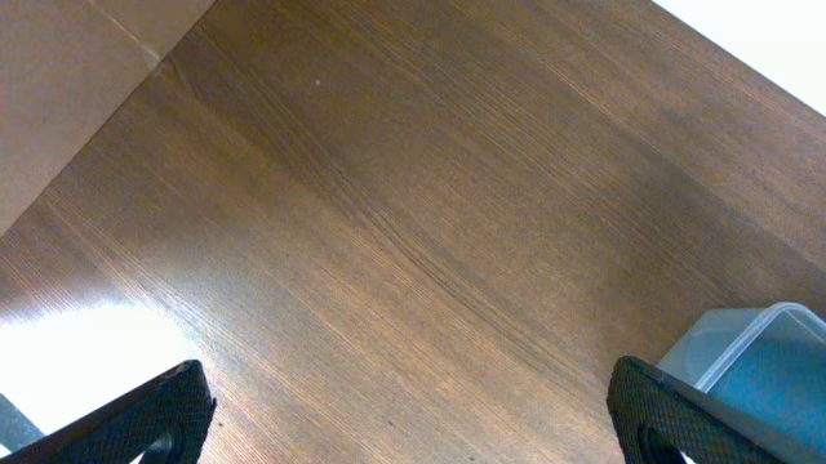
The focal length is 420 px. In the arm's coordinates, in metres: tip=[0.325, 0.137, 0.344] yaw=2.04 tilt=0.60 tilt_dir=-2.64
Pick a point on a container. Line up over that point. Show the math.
Container: pixel (746, 343)
Spot straight below the gripper: (420, 312)
Offset right in the picture ≈ 0.249 m
Offset up in the picture ≈ -0.016 m
Picture right, in the arm's axes = (cos(yaw), sin(yaw)) = (cos(2.04), sin(2.04)) = (-0.452, 0.892)
Picture up, in the arm's axes = (-sin(yaw), cos(yaw)) = (-0.892, -0.452)
Move = offset right * picture right + offset up * picture up = 0.249 * (-0.452, 0.892) + (-0.016) * (-0.892, -0.452) = (-0.098, 0.229) m
New position = tip + move = (0.325, 0.137) + (-0.098, 0.229) = (0.227, 0.366) m
Distance to move = sqrt((-0.098)^2 + 0.229^2) = 0.249 m
Lined up before the move (within 0.02 m)? 0.249 >= 0.02, so no
